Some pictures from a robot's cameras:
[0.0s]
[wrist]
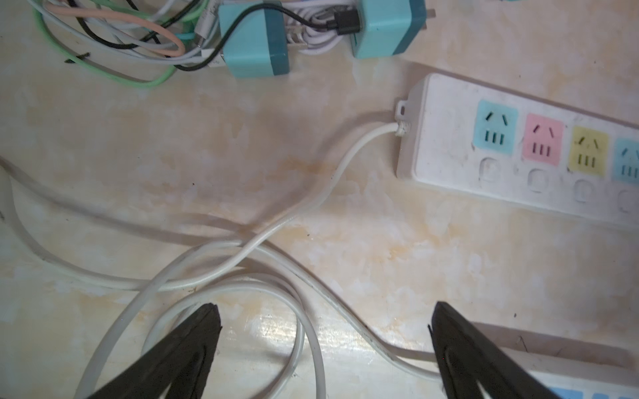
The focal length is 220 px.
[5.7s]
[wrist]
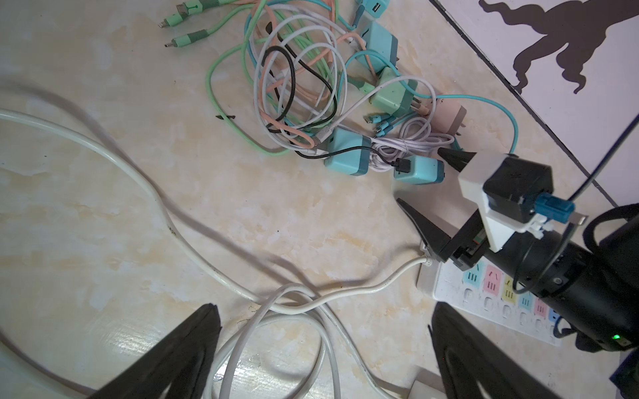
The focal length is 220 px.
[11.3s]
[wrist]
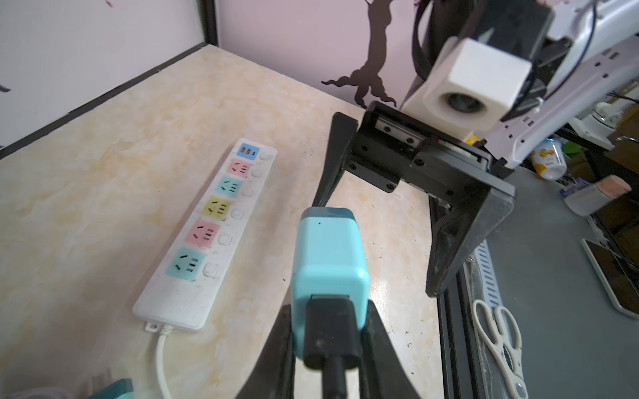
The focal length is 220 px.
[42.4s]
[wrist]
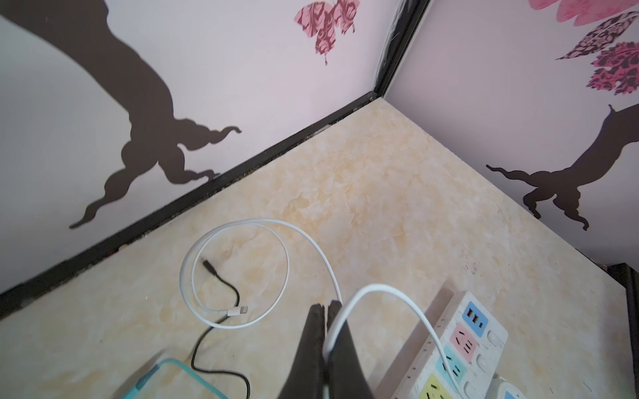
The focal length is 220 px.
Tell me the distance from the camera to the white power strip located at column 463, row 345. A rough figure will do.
31cm
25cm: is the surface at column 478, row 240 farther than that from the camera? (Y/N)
Y
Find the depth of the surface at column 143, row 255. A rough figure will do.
31cm
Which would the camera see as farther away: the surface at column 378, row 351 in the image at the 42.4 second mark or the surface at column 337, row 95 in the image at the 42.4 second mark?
the surface at column 337, row 95 in the image at the 42.4 second mark
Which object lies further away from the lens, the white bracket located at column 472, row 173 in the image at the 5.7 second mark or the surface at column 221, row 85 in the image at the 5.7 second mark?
the surface at column 221, row 85 in the image at the 5.7 second mark
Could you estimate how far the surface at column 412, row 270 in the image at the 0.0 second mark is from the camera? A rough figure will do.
19cm
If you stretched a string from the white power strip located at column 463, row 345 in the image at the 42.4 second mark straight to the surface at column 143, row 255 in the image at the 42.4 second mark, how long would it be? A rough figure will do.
46cm
